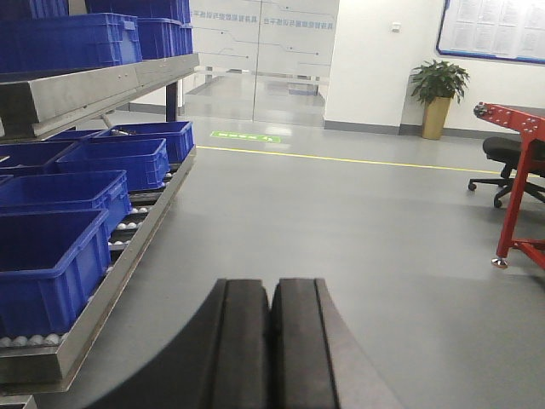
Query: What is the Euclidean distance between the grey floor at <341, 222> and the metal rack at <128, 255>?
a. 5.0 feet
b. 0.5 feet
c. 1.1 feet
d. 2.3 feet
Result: a
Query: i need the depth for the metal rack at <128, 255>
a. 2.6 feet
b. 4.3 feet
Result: b
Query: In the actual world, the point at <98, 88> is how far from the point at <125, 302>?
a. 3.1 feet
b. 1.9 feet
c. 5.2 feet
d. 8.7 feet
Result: a
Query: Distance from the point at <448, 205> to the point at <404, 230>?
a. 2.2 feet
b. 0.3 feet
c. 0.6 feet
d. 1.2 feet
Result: a
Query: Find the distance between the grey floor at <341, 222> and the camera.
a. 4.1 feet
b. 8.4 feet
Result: b
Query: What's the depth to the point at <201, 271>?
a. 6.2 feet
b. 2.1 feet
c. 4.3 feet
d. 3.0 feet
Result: a
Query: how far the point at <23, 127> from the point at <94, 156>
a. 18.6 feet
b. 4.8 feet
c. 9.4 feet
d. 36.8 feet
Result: b
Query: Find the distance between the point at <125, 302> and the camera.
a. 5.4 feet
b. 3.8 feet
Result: a
